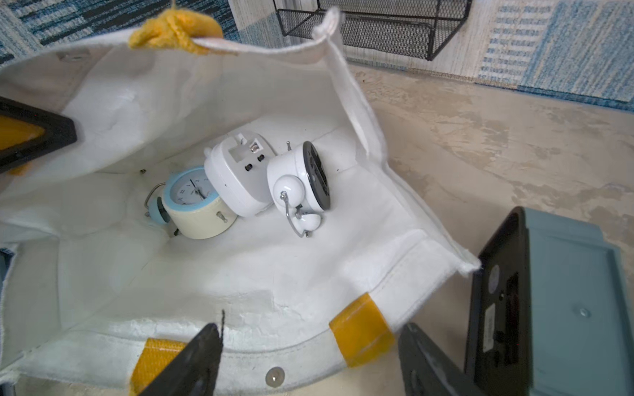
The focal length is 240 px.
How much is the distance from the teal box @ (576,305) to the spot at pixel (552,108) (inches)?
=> 14.5 inches
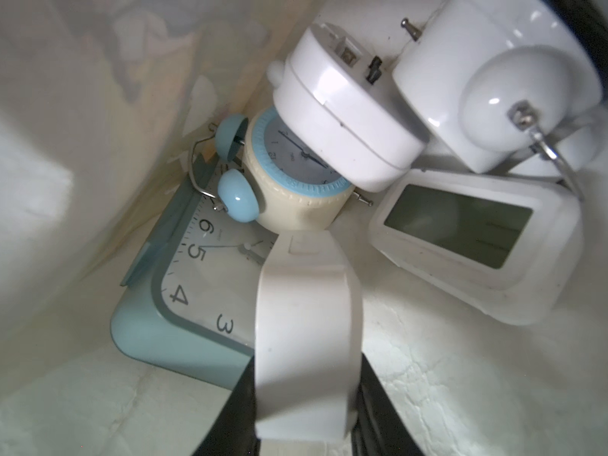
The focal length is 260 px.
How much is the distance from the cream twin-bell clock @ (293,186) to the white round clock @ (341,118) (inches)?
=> 1.8 inches
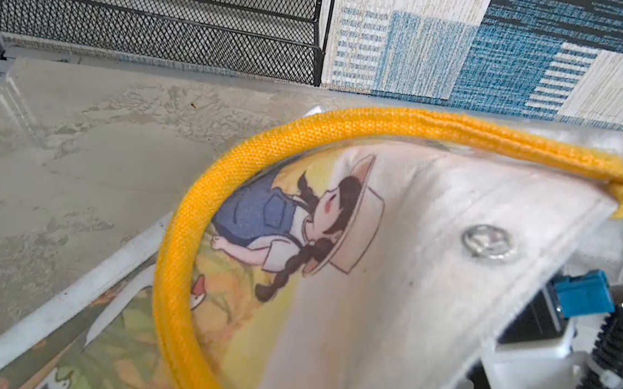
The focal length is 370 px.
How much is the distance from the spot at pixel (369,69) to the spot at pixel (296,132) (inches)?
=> 16.7 inches
